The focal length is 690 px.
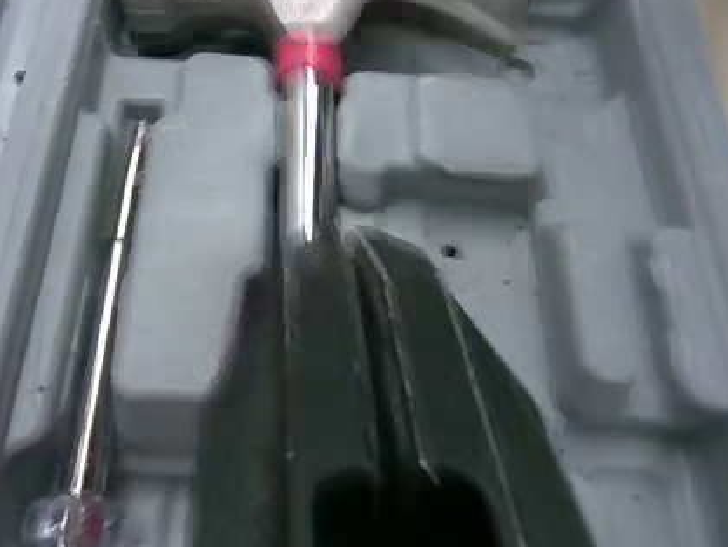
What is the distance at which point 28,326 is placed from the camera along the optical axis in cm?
9.1

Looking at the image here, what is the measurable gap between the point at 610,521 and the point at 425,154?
62 millimetres

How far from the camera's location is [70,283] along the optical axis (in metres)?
0.096

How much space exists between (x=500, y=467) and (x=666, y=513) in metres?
0.061

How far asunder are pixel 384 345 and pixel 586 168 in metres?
0.074

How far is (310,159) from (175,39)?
0.043m

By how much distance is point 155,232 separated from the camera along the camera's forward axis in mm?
100

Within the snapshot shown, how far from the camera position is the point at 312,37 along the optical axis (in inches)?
4.61

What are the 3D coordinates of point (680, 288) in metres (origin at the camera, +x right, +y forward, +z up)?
(0.049, 0.110, -0.002)

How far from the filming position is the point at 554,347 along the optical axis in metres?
0.111

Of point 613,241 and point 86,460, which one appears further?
point 613,241

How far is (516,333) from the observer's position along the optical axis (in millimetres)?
115

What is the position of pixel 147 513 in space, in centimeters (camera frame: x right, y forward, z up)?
(-3.0, 9.3, -3.3)

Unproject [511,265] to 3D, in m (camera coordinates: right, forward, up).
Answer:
(0.025, 0.121, 0.001)

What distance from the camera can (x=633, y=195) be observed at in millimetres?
126

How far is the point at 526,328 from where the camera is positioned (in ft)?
0.381

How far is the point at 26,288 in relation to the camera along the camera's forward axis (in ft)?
0.300

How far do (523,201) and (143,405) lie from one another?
0.071 meters

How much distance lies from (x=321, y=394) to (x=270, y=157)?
2.20 inches

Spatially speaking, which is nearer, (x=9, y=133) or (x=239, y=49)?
(x=9, y=133)
